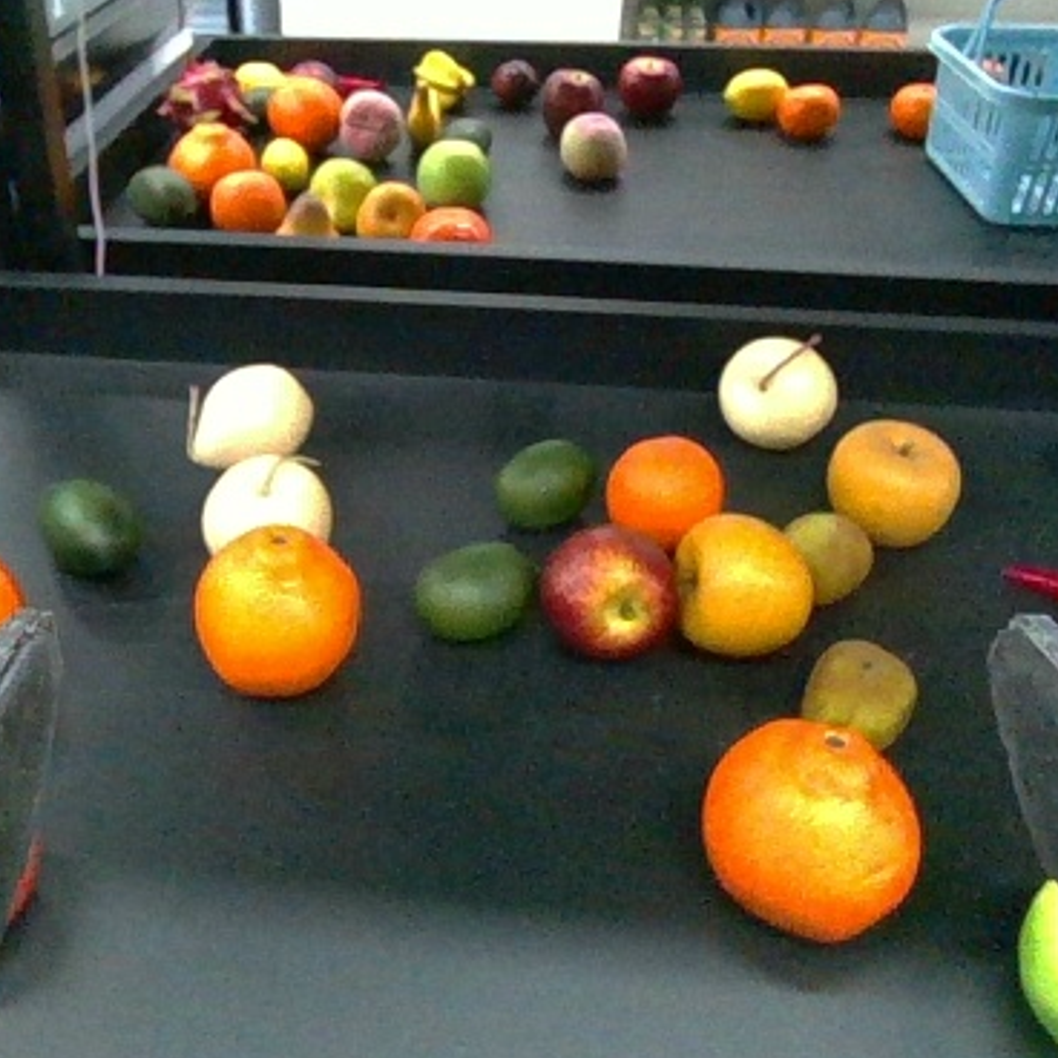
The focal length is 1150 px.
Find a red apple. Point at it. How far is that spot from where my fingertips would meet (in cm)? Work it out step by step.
Where the fingertips would meet: pixel (512, 656), depth ≈ 10.0 cm
Red apple: pixel (605, 587), depth ≈ 66.5 cm
Forward = object depth − fingertip depth = 66.5 − 10.0 = 56.5 cm
Right of the fingertips ≈ 9.8 cm
Down from the fingertips ≈ 8.7 cm
Straight-line distance = √(forward² + right² + down²) = √(56.5² + 9.8² + 8.7²) = 58.0 cm
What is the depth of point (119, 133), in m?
1.374
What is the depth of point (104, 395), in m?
0.980
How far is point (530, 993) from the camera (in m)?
0.516
